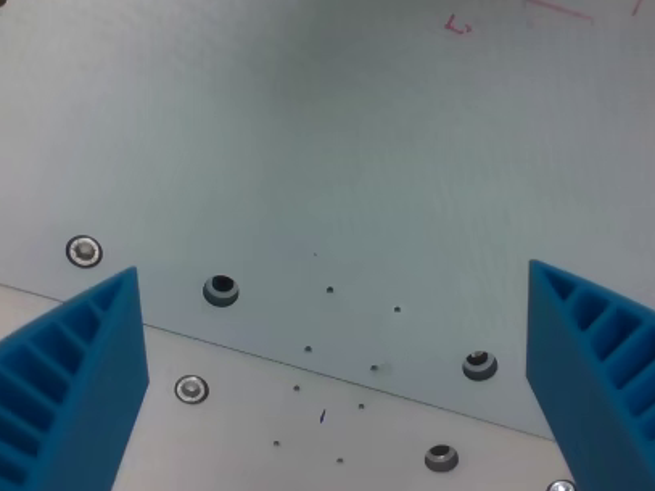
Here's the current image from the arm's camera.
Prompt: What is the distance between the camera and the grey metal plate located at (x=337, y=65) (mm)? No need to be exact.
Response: 345 mm.

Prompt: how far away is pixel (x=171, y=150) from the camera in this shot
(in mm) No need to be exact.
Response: 359 mm.

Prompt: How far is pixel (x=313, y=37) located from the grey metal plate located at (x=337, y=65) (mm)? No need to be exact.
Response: 13 mm.

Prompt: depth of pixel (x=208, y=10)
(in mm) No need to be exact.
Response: 336 mm.

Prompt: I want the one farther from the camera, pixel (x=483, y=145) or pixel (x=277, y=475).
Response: Pixel (x=277, y=475).

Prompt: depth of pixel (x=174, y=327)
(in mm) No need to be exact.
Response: 392 mm.

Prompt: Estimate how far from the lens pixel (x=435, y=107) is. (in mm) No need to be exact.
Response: 352 mm.

